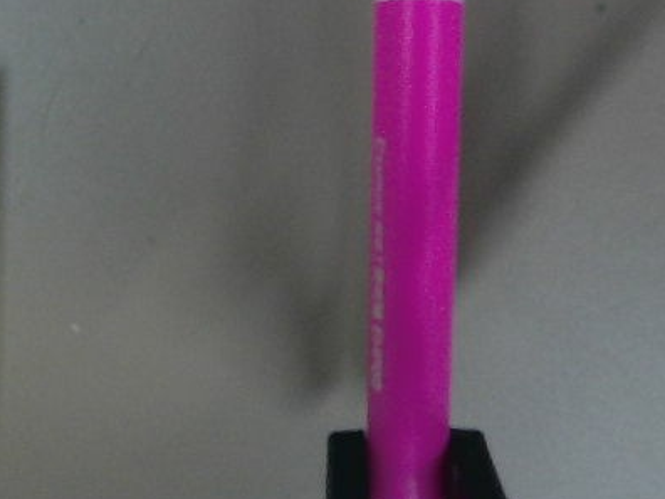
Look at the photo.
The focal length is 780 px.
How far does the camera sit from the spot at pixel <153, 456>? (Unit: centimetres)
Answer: 18.1 centimetres
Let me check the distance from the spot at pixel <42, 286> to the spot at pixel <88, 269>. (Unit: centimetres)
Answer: 1.1 centimetres
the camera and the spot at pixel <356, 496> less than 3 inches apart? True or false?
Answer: false
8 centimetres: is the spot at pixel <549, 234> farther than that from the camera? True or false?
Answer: true
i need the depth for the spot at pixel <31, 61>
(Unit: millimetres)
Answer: 158 millimetres
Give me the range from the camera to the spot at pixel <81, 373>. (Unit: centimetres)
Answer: 17.7 centimetres
